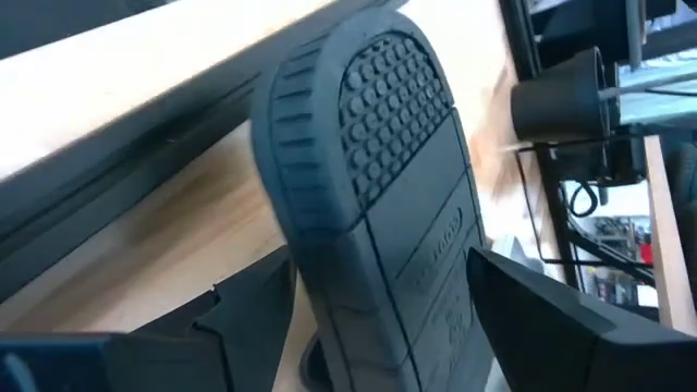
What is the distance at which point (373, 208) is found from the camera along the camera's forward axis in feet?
0.271

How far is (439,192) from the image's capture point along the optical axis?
0.110m

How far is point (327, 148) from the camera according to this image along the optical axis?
73 millimetres

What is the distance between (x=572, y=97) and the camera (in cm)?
40.9

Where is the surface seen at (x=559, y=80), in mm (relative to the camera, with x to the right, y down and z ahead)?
(253, -145, 425)

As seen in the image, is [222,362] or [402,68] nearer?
[222,362]

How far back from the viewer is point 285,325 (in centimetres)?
9.3

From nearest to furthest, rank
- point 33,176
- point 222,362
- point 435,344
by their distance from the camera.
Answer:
1. point 222,362
2. point 33,176
3. point 435,344

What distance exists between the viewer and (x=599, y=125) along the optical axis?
401 millimetres

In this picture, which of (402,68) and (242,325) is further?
(402,68)

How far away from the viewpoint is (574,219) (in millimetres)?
627

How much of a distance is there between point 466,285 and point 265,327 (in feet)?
0.254

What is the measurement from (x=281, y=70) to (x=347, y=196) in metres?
0.032

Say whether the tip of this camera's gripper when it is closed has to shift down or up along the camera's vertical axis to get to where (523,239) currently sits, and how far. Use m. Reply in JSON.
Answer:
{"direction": "down", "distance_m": 0.034}

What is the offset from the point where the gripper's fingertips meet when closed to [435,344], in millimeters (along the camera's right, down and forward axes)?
(15, 25, -4)

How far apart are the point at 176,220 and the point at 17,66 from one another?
5.5 centimetres

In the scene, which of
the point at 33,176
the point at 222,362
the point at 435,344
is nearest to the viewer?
the point at 222,362

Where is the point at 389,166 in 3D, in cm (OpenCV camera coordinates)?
(1.0, -0.9, 9.0)

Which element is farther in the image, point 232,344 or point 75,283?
point 75,283

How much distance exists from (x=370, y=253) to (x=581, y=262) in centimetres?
68.8

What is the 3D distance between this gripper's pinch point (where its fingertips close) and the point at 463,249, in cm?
3.3

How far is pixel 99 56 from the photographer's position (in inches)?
3.73

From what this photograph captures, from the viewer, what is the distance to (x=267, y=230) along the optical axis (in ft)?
0.470

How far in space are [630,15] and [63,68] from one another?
3.123 ft

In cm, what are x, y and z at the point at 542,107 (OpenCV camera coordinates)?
(23.9, -11.5, 43.7)

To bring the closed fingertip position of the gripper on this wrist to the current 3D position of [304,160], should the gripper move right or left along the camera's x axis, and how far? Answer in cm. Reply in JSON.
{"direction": "left", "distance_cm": 2.0}
